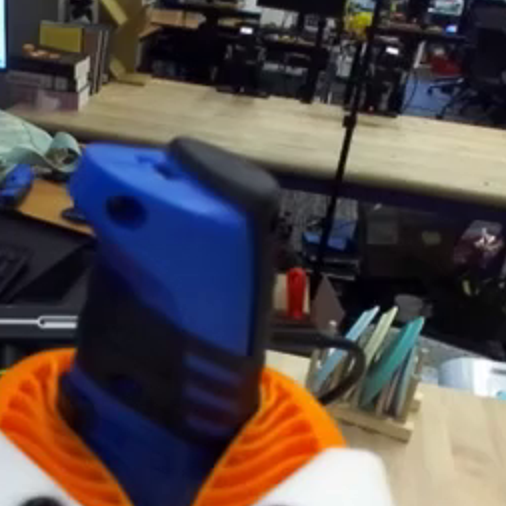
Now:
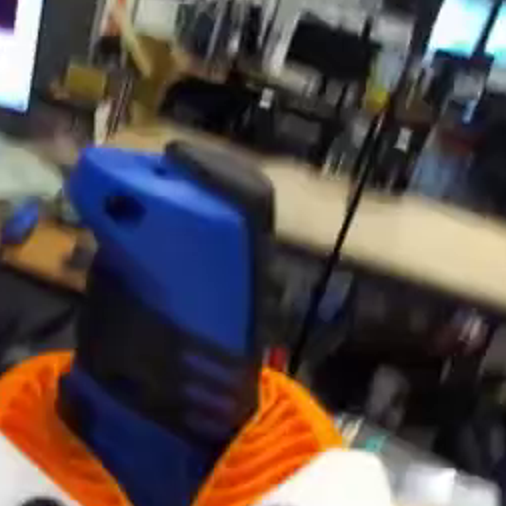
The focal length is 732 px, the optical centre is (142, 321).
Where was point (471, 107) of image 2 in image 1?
[455, 15]
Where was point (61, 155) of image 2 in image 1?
[46, 115]
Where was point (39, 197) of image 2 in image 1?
[30, 152]
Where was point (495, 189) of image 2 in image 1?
[490, 96]
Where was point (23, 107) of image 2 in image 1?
[0, 64]
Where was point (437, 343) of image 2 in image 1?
[454, 254]
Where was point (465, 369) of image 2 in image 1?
[486, 277]
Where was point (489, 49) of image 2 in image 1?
out of view
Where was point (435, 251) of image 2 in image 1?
[440, 159]
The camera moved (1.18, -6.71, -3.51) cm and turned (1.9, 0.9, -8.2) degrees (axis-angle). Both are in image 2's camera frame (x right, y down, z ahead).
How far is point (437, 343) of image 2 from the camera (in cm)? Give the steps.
Match in image 1: (454, 254)
Lens distortion: small
Corrected for the turn = (454, 254) rotated by (-1.9, -0.9, 8.2) degrees = (445, 323)
Shift in y = 323 - 343 = -20 px
Pixels from centre = 323 - 321 = 2 px
Depth = (focal length * move down - pixels from centre * move ahead) / shift = (732 * (-6.71) - 2 * (-3.51)) / (-20) = (-4911.72 - (-7.02)) / (-20) = -4904.7 / (-20) = 245.2 cm
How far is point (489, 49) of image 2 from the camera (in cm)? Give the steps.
Match in image 1: out of view, so can't triangulate
Depth by eye ~ 506.3 cm
